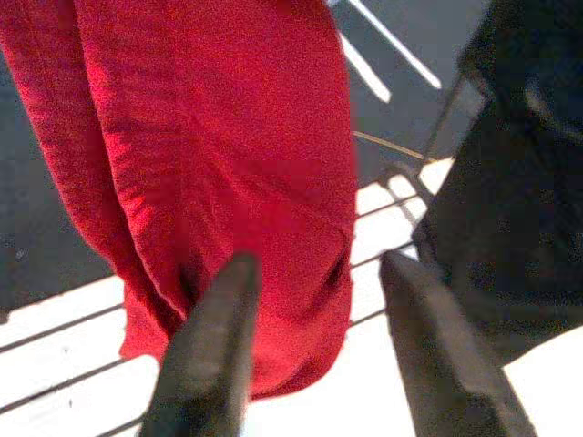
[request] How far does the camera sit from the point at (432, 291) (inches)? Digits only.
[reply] 3.2
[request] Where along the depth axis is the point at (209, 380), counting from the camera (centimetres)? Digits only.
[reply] 6.1
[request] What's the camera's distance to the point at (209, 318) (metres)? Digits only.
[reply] 0.071
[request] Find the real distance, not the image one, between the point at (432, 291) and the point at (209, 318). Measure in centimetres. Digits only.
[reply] 4.8
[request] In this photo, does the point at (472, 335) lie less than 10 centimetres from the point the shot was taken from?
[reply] yes
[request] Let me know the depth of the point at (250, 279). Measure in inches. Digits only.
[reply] 3.4
